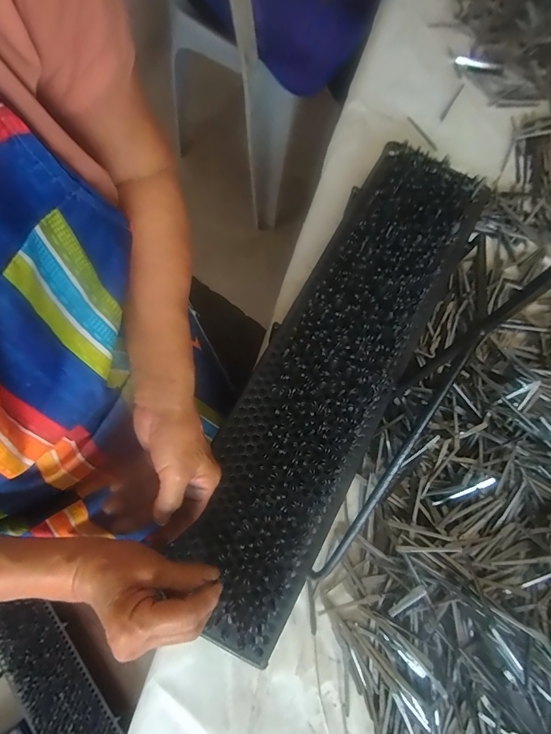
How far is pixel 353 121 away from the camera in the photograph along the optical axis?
2.115 feet

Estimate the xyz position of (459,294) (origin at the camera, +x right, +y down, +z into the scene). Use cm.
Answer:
(23.9, -9.1, 54.7)

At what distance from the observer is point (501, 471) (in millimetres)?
446

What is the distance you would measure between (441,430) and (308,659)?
28.8 cm

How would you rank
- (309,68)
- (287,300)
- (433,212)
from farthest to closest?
(309,68)
(287,300)
(433,212)

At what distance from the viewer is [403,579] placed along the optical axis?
1.357 ft

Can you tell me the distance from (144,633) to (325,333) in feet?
1.035

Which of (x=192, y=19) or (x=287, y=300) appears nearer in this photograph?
(x=287, y=300)

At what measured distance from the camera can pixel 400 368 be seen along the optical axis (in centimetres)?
44.6

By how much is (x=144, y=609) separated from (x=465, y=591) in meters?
0.315

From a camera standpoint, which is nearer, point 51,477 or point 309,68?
point 51,477

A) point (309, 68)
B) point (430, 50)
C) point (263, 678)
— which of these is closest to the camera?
point (263, 678)

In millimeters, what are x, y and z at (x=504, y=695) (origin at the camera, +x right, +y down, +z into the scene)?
(220, 318, 370)

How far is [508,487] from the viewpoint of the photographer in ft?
1.457

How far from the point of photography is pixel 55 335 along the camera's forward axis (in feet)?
0.915

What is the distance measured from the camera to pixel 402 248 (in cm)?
47.8

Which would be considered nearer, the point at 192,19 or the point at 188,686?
the point at 188,686

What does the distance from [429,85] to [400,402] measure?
0.536 meters

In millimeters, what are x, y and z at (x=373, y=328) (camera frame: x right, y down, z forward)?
(104, -39, 444)

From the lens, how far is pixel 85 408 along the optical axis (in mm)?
320

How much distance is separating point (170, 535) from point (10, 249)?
10.21 inches

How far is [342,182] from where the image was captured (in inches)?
24.11

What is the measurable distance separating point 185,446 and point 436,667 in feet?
1.127
